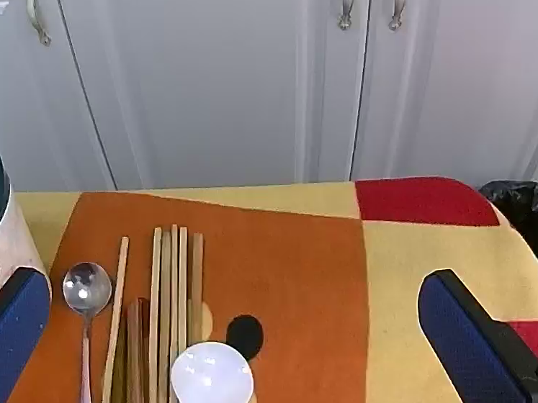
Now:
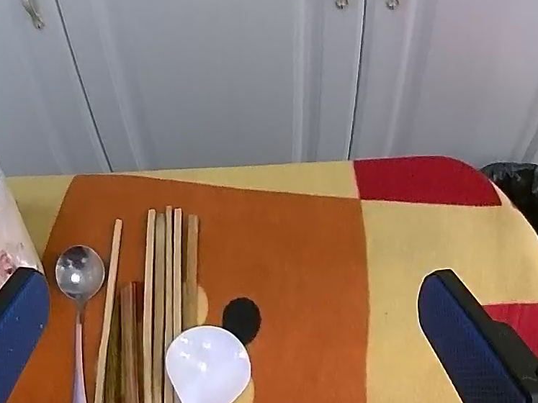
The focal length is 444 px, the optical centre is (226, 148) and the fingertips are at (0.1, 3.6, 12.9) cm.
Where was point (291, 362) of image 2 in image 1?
[293, 374]
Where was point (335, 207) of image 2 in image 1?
[336, 227]
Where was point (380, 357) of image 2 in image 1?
[380, 367]
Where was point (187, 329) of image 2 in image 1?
[192, 345]
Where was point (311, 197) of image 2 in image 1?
[313, 217]
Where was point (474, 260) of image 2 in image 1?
[473, 273]
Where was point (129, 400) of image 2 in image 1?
out of view
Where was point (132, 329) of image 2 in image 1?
[138, 344]
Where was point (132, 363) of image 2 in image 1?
[138, 376]
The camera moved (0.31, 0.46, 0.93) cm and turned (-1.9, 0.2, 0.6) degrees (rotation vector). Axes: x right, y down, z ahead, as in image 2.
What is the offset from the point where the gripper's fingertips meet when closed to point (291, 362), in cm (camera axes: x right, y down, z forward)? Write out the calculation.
In image 1: (293, 374)
Lens distortion: too large to triangulate
Depth ≈ 26.4 cm
Right of the camera ≈ 4.3 cm
Down from the camera ≈ 14.0 cm
From the fingertips = (right, down, depth) − fingertips = (4.3, 14.0, 26.4) − (0.1, 3.6, 12.9) = (4.2, 10.4, 13.5) cm
Between the fingers? no
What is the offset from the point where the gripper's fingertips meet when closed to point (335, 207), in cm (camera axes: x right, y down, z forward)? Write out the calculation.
In image 1: (336, 227)
Lens distortion: small
With the camera's turn undone = (336, 227) rotated by (1.9, -0.2, -0.6) degrees = (335, 211)
Shift in y = 211 − 207 = 4 px, too small to triangulate
Depth ≈ 35.3 cm
Right of the camera ≈ 8.9 cm
Down from the camera ≈ 4.8 cm
From the fingertips = (right, down, depth) − fingertips = (8.9, 4.8, 35.3) − (0.1, 3.6, 12.9) = (8.8, 1.2, 22.4) cm
Between the fingers? no
